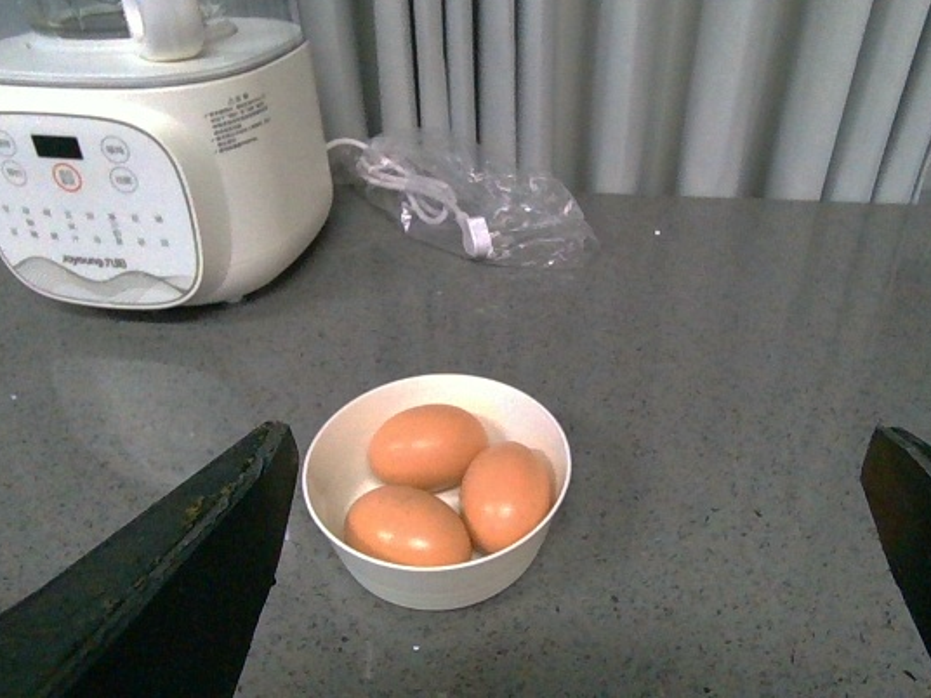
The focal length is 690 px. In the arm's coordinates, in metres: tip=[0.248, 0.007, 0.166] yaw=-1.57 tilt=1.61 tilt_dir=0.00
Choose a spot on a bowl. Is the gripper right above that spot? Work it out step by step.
Bowl: pixel (337, 476)
Where the gripper would land: below the picture
Error right in the picture: about -0.094 m
Error up in the picture: about 0.171 m
Picture right, in the arm's axes = (cos(yaw), sin(yaw)) = (cos(-1.57), sin(-1.57)) = (0.001, -1.000)
Picture up, in the arm's axes = (-sin(yaw), cos(yaw)) = (1.000, 0.001)
Move = error right * picture right + error up * picture up = -0.094 * (0.001, -1.000) + 0.171 * (1.000, 0.001) = (0.171, 0.094) m
Target = tip + move = (0.248, 0.007) + (0.171, 0.094) = (0.419, 0.101) m
Length of the move = sqrt(0.171^2 + 0.094^2) = 0.195 m
Lined up (within 0.02 m)? 0.195 >= 0.02, so no
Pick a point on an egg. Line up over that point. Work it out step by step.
Egg: pixel (426, 445)
Where the gripper would land: below the picture
Error right in the picture: about -0.052 m
Error up in the picture: about 0.180 m
Picture right, in the arm's axes = (cos(yaw), sin(yaw)) = (cos(-1.57), sin(-1.57)) = (0.001, -1.000)
Picture up, in the arm's axes = (-sin(yaw), cos(yaw)) = (1.000, 0.001)
Move = error right * picture right + error up * picture up = -0.052 * (0.001, -1.000) + 0.180 * (1.000, 0.001) = (0.180, 0.052) m
Target = tip + move = (0.248, 0.007) + (0.180, 0.052) = (0.428, 0.059) m
Length of the move = sqrt(0.180^2 + 0.052^2) = 0.187 m
Lined up to begin with (within 0.02 m)? 0.187 >= 0.02, so no
